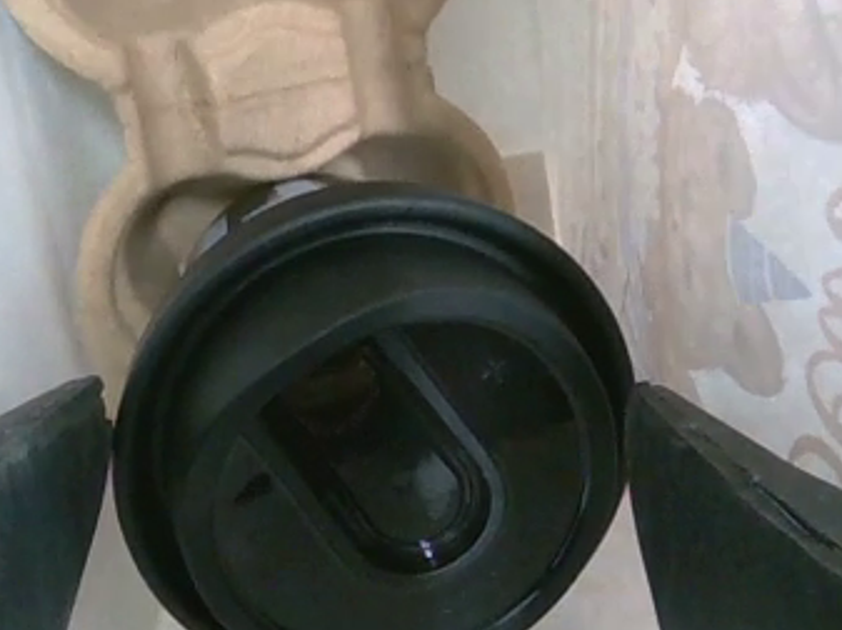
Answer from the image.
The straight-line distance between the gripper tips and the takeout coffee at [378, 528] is 1.9 cm.
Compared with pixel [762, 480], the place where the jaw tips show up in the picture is higher.
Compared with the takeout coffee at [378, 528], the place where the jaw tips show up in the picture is higher.
